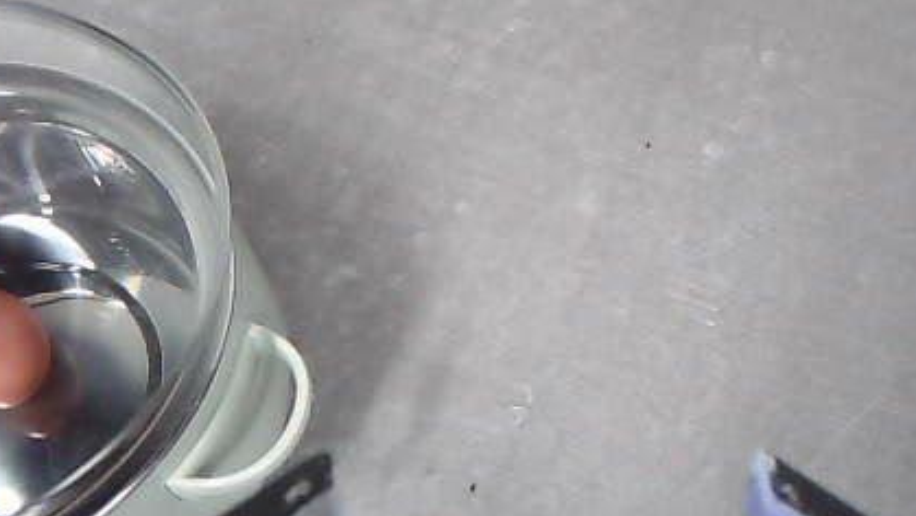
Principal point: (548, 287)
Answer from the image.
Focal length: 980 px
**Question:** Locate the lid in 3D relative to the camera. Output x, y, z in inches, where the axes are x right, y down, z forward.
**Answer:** (-8.7, -2.1, 17.6)

